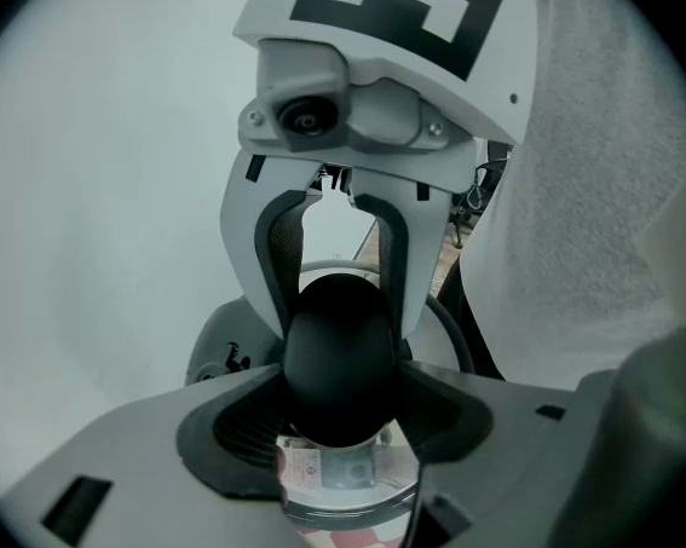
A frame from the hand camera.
pixel column 195, row 310 behind pixel column 280, row 220 (depth) ... 29cm
depth of pixel column 281, row 146 ... 8cm
pixel column 336, row 386 range from camera ... 8cm
pixel column 438, row 143 or pixel column 386, row 257 in front ... pixel column 438, row 143
camera depth of pixel column 300, row 376 ... 8cm
spatial distance pixel column 195, row 310 to pixel column 438, row 143 ... 56cm
pixel column 281, row 146 to pixel column 336, row 386 dist ... 12cm
